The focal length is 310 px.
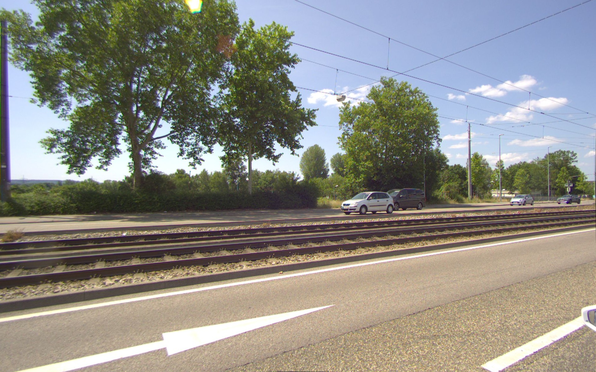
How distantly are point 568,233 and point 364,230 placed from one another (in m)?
6.95

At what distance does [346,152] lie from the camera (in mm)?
34068

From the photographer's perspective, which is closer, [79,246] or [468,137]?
[79,246]

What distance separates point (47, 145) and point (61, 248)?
57.5 ft

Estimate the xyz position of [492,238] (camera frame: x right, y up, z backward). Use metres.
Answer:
(5.77, -1.46, -9.16)

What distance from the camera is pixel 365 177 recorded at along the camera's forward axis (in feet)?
133

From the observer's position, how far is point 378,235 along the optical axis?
10.4 metres

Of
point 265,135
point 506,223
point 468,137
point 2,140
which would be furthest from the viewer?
point 468,137

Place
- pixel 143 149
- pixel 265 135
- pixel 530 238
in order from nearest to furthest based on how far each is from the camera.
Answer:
pixel 530 238
pixel 143 149
pixel 265 135

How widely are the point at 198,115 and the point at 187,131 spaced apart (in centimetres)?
185

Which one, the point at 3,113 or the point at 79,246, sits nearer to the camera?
the point at 79,246

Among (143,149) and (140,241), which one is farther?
(143,149)

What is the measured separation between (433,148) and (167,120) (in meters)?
33.8

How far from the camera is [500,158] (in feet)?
198

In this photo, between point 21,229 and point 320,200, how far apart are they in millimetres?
24785

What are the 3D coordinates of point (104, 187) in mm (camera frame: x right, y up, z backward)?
(-14512, 39, -22611)

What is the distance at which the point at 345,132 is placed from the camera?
39.7 m

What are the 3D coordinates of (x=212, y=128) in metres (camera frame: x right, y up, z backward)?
(-7.31, 4.79, -25.57)

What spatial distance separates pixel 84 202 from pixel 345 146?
24394 mm

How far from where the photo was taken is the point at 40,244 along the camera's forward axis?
8.36 m

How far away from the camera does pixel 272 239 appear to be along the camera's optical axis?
8760mm

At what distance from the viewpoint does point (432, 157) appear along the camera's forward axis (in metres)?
41.3

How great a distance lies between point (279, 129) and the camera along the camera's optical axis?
91.6 feet
